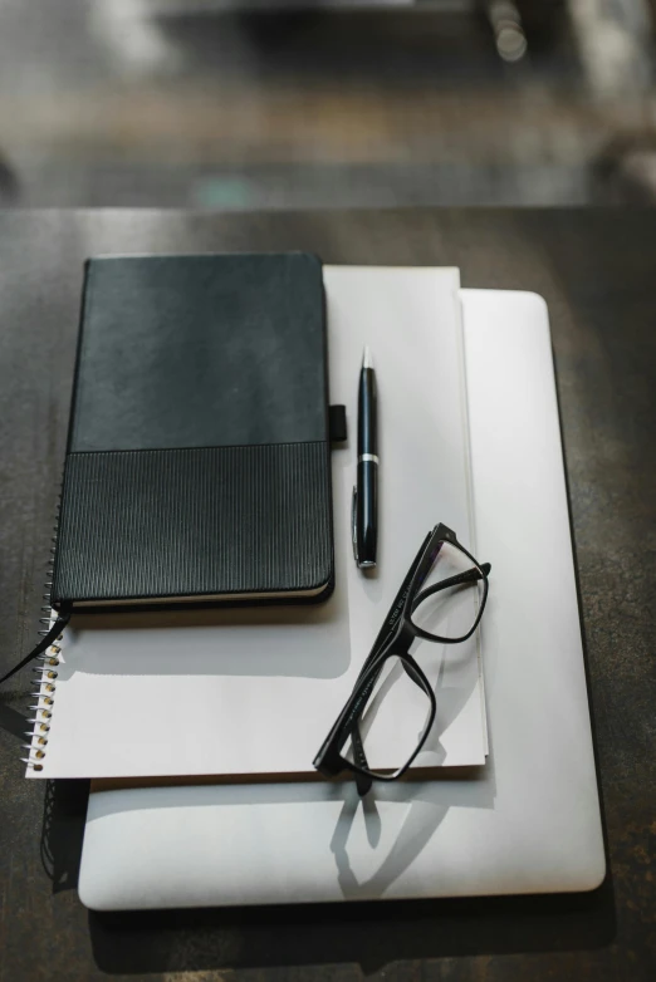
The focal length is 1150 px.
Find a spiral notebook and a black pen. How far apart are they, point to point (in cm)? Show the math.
Spiral notebook: at (292, 648), depth ≈ 53.1 cm
Black pen: at (366, 471), depth ≈ 56.1 cm
Gap in the image plane ≈ 8.9 cm
Depth gap = 56.1 - 53.1 = 3.0 cm
Straight-line distance = √(gap in the image plane² + depth gap²) = √(8.9² + 3.0²) = 9.4 cm
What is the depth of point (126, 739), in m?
0.517
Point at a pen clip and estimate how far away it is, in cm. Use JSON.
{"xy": [355, 523], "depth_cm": 55.7}
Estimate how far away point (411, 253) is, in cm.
67.4
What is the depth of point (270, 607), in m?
0.538
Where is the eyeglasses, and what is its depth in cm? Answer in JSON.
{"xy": [402, 668], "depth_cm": 53.2}
